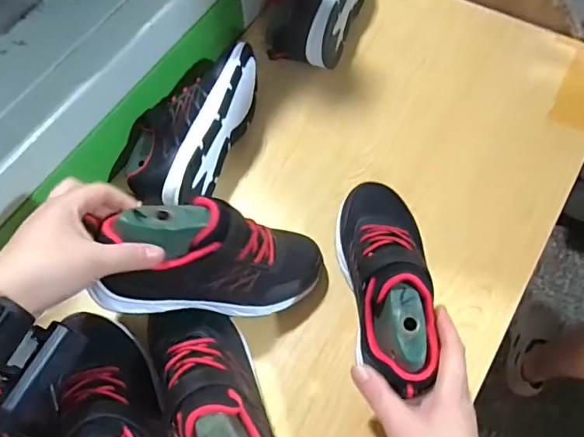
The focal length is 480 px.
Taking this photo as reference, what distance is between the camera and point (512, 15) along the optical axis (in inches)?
28.40

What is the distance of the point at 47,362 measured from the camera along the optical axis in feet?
1.10

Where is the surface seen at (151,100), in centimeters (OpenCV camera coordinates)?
(-17.2, -14.3, 59.0)

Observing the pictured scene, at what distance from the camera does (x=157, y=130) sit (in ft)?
1.78

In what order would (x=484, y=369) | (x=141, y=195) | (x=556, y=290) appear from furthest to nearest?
(x=556, y=290) → (x=141, y=195) → (x=484, y=369)

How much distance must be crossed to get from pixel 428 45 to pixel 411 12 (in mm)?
68

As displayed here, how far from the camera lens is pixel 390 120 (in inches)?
24.77

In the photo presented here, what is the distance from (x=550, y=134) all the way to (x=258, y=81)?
369 mm

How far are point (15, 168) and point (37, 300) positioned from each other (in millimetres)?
182

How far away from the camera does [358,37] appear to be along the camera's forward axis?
0.69 meters

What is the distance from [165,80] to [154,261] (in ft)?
0.96

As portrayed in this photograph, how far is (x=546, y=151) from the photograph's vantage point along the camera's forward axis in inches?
23.46

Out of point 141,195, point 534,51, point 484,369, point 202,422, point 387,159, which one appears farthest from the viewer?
point 534,51

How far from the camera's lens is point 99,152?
1.776 ft

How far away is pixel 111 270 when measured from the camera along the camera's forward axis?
372 millimetres

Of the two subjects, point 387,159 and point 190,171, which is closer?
point 190,171

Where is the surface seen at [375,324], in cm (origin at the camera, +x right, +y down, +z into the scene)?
(7.5, 9.7, 43.7)

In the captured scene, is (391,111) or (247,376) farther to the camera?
(391,111)

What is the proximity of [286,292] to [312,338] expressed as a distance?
5.9cm

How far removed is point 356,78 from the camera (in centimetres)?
66.4

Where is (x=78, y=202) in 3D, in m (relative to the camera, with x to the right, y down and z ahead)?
(-0.165, -0.012, 0.365)

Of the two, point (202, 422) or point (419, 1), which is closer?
point (202, 422)

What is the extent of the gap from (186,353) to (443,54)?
1.709ft
